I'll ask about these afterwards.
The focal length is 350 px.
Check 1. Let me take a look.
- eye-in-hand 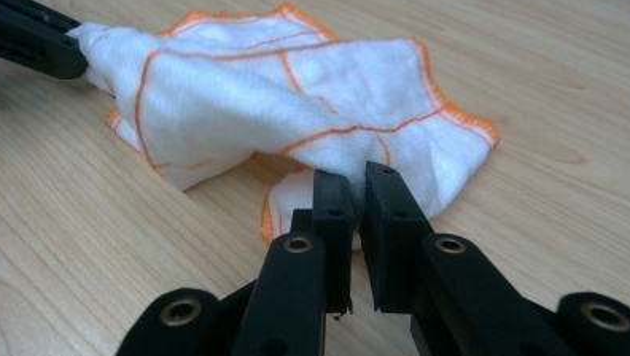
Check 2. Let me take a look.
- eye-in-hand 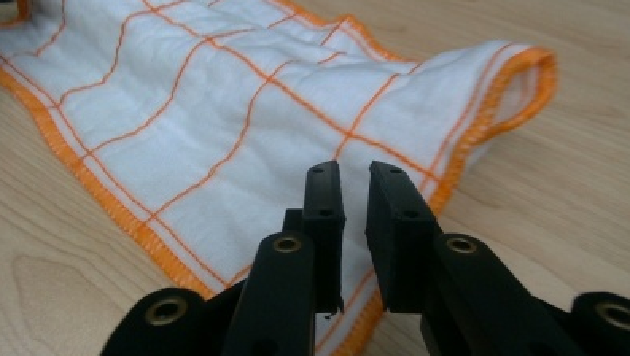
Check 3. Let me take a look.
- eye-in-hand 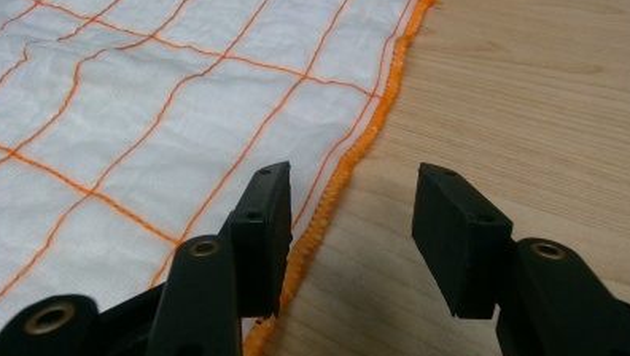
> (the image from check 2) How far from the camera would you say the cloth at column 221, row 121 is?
Maybe 16.5cm.
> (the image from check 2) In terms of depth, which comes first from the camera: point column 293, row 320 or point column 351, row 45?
That's point column 293, row 320.
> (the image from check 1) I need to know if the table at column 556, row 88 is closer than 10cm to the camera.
no
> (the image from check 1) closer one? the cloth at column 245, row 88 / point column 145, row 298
the cloth at column 245, row 88
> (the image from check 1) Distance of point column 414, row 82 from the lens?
Approximately 19.0cm.
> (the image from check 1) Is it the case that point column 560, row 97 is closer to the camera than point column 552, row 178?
no
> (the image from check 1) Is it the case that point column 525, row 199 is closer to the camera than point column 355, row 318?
no
